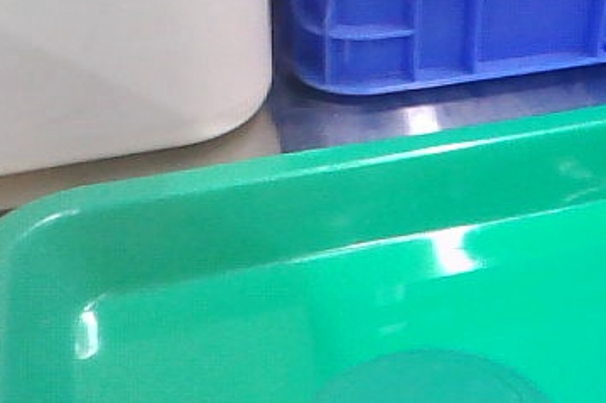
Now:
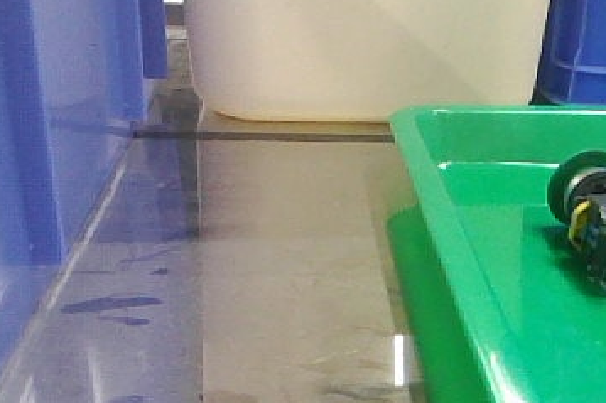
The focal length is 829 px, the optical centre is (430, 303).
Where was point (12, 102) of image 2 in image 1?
out of view
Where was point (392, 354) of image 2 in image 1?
out of view
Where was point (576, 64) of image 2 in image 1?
[330, 27]
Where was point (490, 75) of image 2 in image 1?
[184, 78]
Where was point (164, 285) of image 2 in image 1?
out of view
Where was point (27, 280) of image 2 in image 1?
out of view
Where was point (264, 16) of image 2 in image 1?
out of view
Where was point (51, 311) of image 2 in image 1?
out of view
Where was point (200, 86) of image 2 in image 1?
out of view
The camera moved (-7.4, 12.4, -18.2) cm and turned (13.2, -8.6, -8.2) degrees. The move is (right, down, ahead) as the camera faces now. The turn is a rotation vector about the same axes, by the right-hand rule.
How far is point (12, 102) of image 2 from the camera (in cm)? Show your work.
In image 1: out of view, so can't triangulate
Depth ~ 25.5 cm
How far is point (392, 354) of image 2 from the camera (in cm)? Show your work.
In image 1: out of view, so can't triangulate
Depth ~ 27.5 cm
